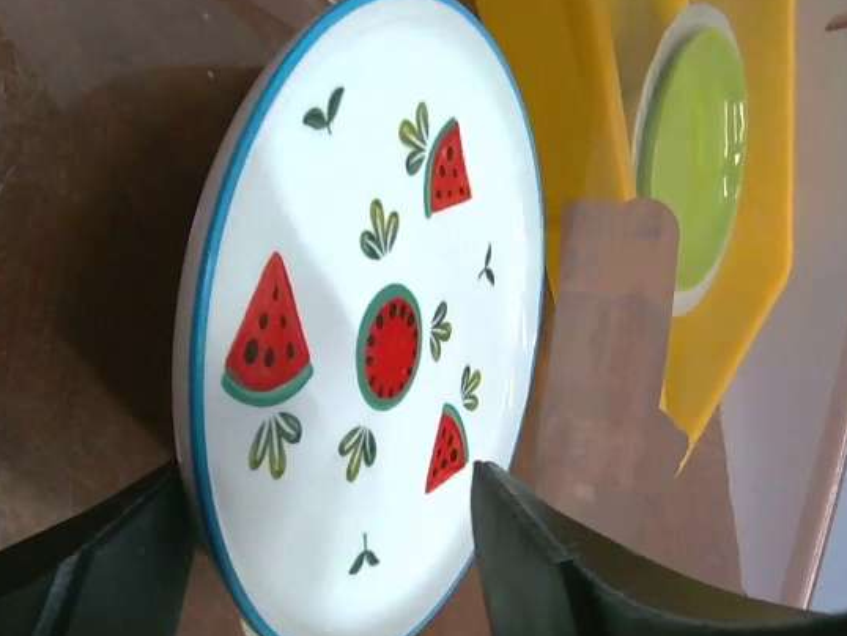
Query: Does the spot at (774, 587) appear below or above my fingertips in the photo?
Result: Below.
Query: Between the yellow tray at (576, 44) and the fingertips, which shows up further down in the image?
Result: The fingertips.
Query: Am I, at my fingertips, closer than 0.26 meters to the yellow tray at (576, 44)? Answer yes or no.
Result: Yes.
